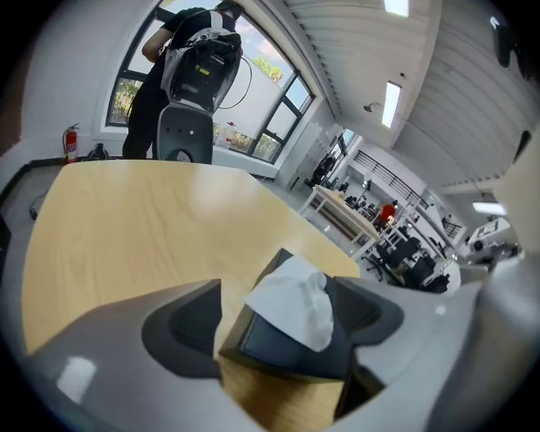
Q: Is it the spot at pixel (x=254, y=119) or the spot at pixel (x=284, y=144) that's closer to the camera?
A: The spot at pixel (x=254, y=119)
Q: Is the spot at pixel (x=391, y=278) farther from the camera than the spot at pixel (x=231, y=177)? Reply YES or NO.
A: YES
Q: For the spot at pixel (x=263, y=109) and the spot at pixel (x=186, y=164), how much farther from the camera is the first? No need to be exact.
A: Approx. 6 ft
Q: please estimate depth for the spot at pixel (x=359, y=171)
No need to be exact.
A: Approx. 15 ft
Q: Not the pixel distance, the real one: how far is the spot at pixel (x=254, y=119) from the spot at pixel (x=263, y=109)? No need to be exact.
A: Approx. 1 ft
